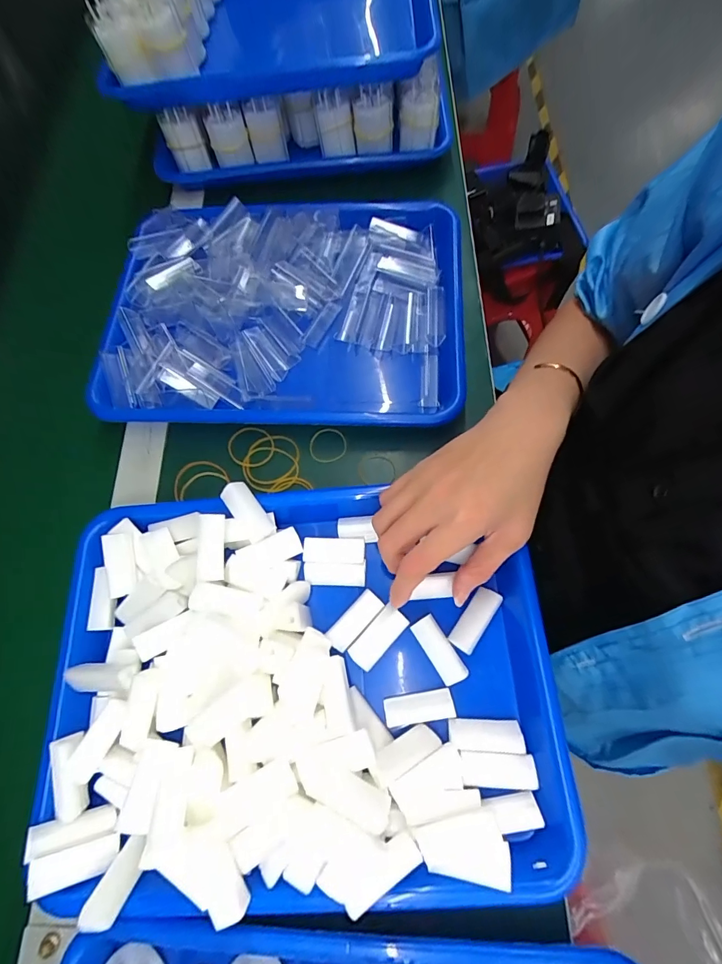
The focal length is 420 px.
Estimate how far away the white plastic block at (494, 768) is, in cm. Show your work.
Edge pixels: (461, 769), (537, 773)
Actual size ≈ 4.7 cm
Apparent size = √((537 - 461)² + (773 - 769)²) = 76 px
Depth = focal length × actual size / apparent size = 420 × 4.7 / 76 = 26.0 cm
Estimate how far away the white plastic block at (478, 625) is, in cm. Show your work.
Edge pixels: (492, 590), (457, 649)
Actual size ≈ 4.8 cm
Apparent size = √((492 - 457)² + (649 - 590)²) = 69 px
Depth = focal length × actual size / apparent size = 420 × 4.8 / 69 = 29.2 cm
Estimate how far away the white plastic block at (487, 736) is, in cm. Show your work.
Edge pixels: (448, 735), (524, 738)
Actual size ≈ 4.9 cm
Apparent size = √((524 - 448)² + (738 - 735)²) = 76 px
Depth = focal length × actual size / apparent size = 420 × 4.9 / 76 = 27.1 cm
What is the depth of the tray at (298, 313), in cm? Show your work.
Edge pixels: (109, 320), (463, 317)
Actual size ≈ 33.2 cm
Apparent size = √((463 - 109)² + (320 - 317)²) = 354 px
Depth = focal length × actual size / apparent size = 420 × 33.2 / 354 = 39.4 cm
